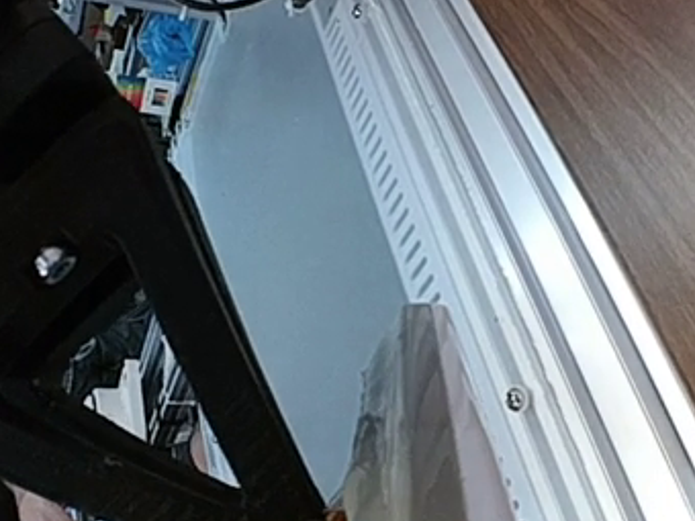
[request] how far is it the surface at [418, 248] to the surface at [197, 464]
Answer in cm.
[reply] Somewhere around 51.9 centimeters.
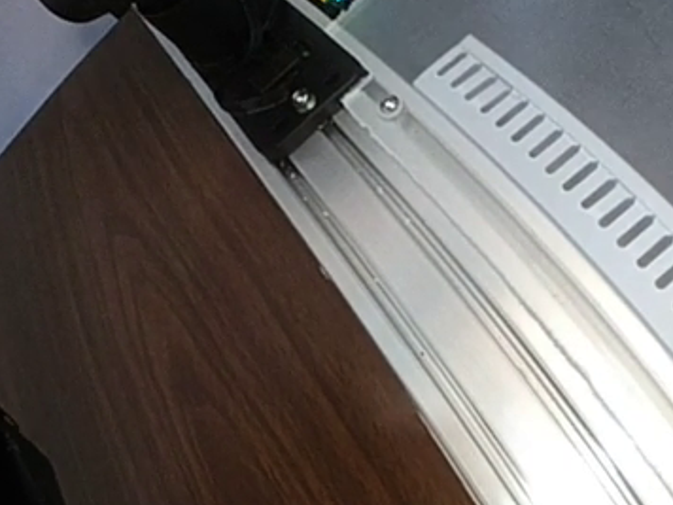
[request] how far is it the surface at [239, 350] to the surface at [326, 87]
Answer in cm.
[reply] Somewhere around 14.0 centimeters.
